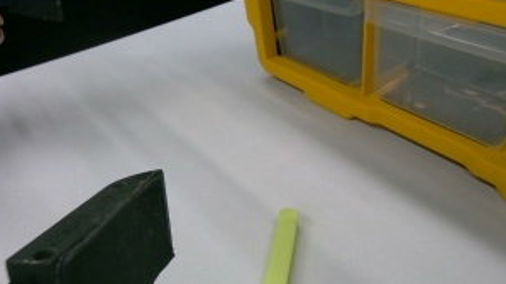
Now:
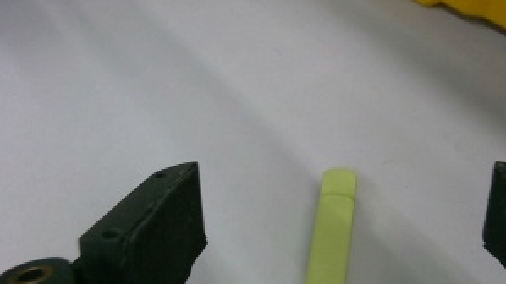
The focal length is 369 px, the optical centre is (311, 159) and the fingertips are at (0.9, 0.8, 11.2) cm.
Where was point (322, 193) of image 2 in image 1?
[278, 224]
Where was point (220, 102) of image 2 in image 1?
[216, 178]
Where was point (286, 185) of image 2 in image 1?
[258, 222]
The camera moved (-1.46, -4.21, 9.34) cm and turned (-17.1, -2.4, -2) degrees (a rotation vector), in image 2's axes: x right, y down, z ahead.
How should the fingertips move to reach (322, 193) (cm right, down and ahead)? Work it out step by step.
Same point in image 1: (278, 224)
Lens distortion: small
With the camera's turn undone = (278, 224) rotated by (17.1, 2.4, 2) degrees = (294, 112)
Shift in y = 112 - 193 = -81 px
Pixels from centre = 112 - 159 = -47 px
Depth = (focal length * move down - pixels from centre * move ahead) / shift = (369 * (-4.21) - (-47) * 9.34) / (-81) = (-1553.49 - (-438.98)) / (-81) = -1114.51 / (-81) = 13.8 cm
Right of the camera = (x - centre x) * depth / focal length = (322 - 311) * 13.8 / 369 = 0.4 cm
Down from the camera = (y - centre y) * depth / focal length = (193 - 159) * 13.8 / 369 = 1.3 cm
From the fingertips = (right, down, depth) - fingertips = (0.4, 1.3, 13.8) - (0.9, 0.8, 11.2) = (-0.5, 0.5, 2.6) cm
Between the fingers? no
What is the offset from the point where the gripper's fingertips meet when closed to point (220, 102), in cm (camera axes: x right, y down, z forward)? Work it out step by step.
Same point in image 1: (216, 178)
Lens distortion: small
With the camera's turn undone = (216, 178) rotated by (17.1, 2.4, 2) degrees = (231, 63)
Shift in y = 63 - 102 = -39 px
Pixels from centre = 63 - 159 = -96 px
Depth = (focal length * move down - pixels from centre * move ahead) / shift = (369 * (-4.21) - (-96) * 9.34) / (-39) = (-1553.49 - (-896.64)) / (-39) = -656.85 / (-39) = 16.8 cm
Right of the camera = (x - centre x) * depth / focal length = (220 - 311) * 16.8 / 369 = -4.1 cm
Down from the camera = (y - centre y) * depth / focal length = (102 - 159) * 16.8 / 369 = -2.6 cm
From the fingertips = (right, down, depth) - fingertips = (-4.1, -2.6, 16.8) - (0.9, 0.8, 11.2) = (-5.0, -3.4, 5.6) cm
Between the fingers? no
